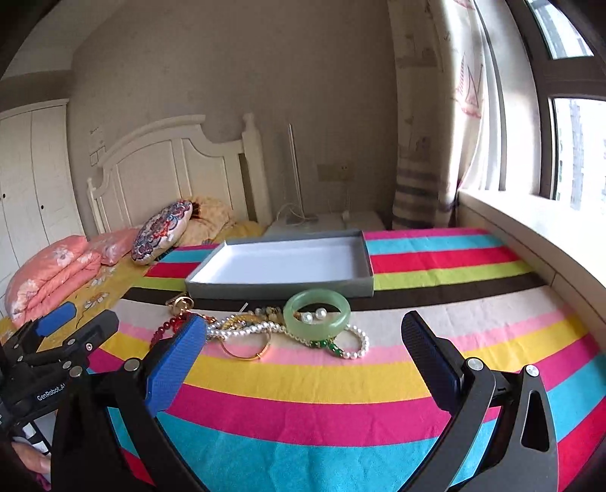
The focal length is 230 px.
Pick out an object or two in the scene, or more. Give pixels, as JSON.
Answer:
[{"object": "window sill", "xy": [530, 227]}, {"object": "pearl strand", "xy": [258, 328]}, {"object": "thin gold bangle", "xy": [246, 350]}, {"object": "pale green jade bangle", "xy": [317, 314]}]

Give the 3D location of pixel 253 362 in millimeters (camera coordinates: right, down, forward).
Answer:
(-56, 121, 229)

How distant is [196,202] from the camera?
43.72 inches

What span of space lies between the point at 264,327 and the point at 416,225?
730 mm

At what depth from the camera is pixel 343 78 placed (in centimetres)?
88.1

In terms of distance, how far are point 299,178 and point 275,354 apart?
99.5 cm

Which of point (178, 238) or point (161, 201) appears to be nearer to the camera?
point (178, 238)

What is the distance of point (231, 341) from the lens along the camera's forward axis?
25.8cm

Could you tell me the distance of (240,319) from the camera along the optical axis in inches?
10.51

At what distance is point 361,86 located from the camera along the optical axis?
888mm

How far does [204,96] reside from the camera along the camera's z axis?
3.209 ft

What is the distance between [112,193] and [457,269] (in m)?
1.97

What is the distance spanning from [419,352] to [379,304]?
216 millimetres

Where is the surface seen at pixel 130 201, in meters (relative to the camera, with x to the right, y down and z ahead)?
(-1.205, -0.342, 1.260)

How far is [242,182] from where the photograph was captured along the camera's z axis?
114.1cm

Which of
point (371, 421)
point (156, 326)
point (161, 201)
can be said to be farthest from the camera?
point (161, 201)

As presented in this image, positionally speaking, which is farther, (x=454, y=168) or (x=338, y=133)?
(x=338, y=133)

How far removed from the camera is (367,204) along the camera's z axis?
3.733 ft
